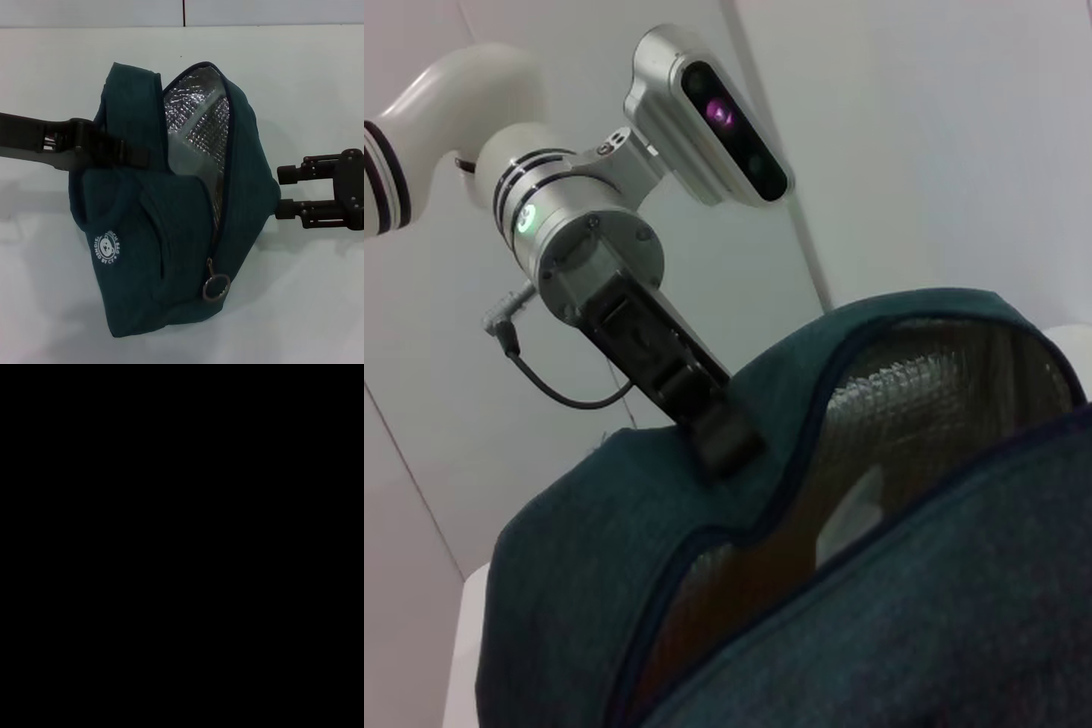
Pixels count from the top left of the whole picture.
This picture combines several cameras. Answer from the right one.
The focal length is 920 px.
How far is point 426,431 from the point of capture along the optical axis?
1.553 metres

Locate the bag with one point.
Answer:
(964, 577)

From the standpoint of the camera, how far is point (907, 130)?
991mm

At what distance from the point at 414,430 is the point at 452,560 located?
0.818 feet

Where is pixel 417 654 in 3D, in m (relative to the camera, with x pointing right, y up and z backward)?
(-0.557, -0.523, -1.666)

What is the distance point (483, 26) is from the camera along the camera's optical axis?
137.4 centimetres

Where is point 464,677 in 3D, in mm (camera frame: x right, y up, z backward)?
(-176, -210, -619)

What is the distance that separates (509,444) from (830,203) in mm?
690

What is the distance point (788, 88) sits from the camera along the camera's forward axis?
1279mm

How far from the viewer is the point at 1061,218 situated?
2.612 ft

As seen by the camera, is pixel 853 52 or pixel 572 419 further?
pixel 572 419

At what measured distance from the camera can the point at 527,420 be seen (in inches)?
61.88

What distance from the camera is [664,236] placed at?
4.884 ft

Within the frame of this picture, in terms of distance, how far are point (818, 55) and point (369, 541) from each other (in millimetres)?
1101

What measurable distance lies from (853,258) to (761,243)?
0.236 m

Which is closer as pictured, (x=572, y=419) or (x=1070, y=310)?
(x=1070, y=310)

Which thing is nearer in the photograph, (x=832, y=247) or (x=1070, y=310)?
(x=1070, y=310)

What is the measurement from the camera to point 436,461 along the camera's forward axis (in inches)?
61.78
